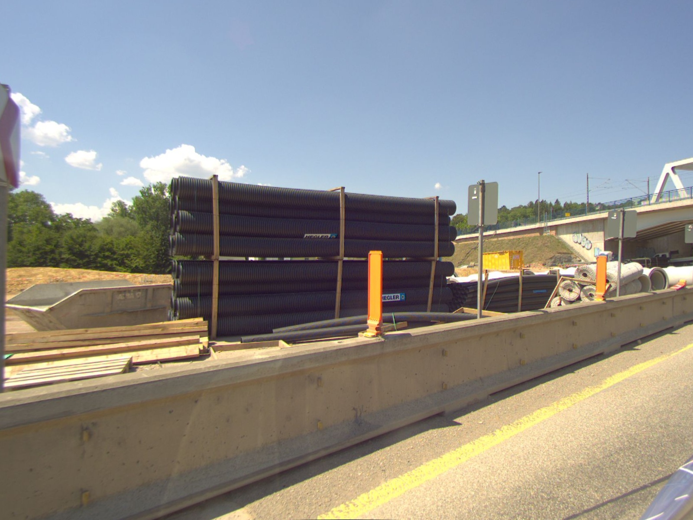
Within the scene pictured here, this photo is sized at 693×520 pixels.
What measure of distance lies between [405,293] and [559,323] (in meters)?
3.98

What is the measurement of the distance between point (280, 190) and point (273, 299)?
194 centimetres

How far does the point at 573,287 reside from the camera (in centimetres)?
1060

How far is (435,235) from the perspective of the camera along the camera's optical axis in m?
9.62

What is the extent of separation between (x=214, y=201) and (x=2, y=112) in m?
4.93

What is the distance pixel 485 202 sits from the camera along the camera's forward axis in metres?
5.33

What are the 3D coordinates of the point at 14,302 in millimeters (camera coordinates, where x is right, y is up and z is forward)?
(-7282, -892, 9472)

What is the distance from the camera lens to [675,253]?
55.2 m

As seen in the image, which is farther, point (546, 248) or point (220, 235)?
point (546, 248)

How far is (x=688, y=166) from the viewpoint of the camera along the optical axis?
68.1 meters

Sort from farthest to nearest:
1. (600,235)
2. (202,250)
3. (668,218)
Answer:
(600,235), (668,218), (202,250)

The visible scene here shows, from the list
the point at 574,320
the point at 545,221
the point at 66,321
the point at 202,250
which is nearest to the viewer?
the point at 574,320

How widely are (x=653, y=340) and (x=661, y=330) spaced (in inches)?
48.8

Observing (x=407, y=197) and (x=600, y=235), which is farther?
(x=600, y=235)

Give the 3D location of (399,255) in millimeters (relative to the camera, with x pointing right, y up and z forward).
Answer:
(1133, 100, 9273)

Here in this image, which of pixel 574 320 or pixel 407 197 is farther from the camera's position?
pixel 407 197

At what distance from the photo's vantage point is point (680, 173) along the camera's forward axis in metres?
65.7

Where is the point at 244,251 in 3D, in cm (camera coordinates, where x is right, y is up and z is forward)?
(-179, 15, 757)

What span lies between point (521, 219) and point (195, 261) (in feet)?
243

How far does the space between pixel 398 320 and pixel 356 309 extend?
3.27 ft

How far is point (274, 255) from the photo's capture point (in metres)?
7.91

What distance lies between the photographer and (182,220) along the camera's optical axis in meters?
7.02

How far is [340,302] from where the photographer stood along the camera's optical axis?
28.2 feet
